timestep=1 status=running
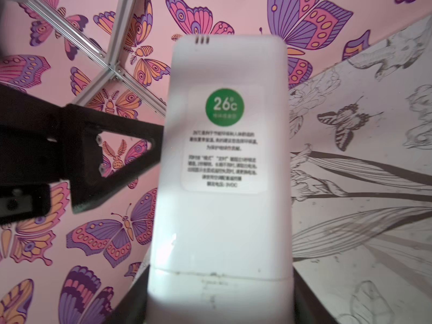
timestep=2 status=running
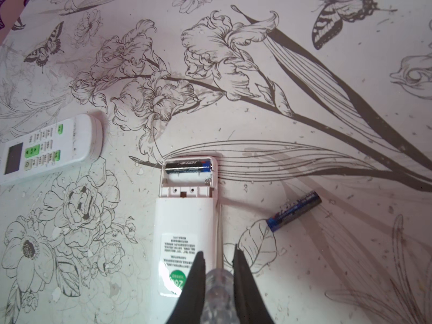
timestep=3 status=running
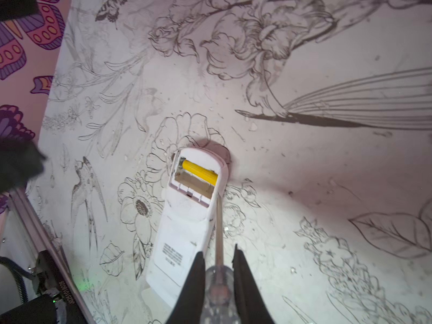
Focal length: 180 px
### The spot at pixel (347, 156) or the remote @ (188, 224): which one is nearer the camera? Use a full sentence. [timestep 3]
In the comparison between the spot at pixel (347, 156) and the remote @ (188, 224), the closer to the camera is the spot at pixel (347, 156).

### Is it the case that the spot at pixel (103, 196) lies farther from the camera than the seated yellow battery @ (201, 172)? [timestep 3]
yes

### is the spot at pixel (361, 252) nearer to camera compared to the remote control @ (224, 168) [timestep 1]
no

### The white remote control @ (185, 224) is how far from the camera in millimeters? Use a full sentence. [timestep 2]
Seen from the camera, the white remote control @ (185, 224) lies at a depth of 149 millimeters.

